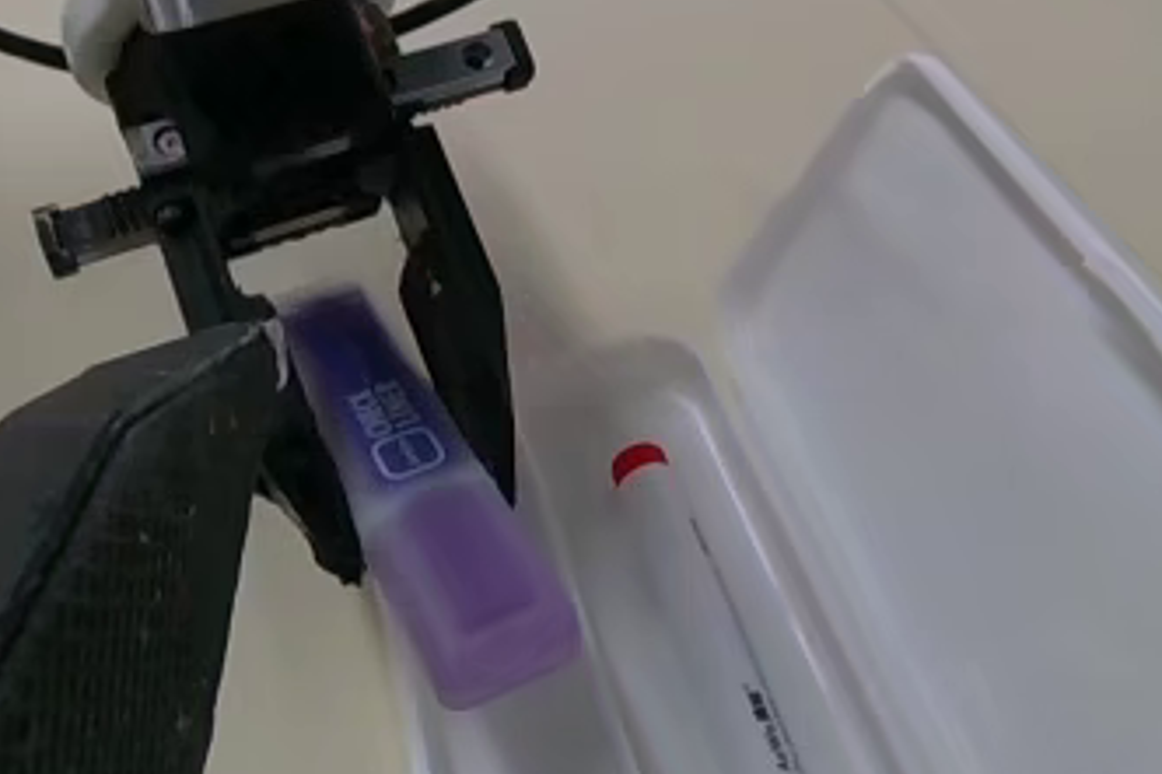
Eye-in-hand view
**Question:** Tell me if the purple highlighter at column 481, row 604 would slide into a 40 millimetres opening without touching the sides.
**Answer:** yes

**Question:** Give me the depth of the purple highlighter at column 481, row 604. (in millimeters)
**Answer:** roughly 243 millimetres

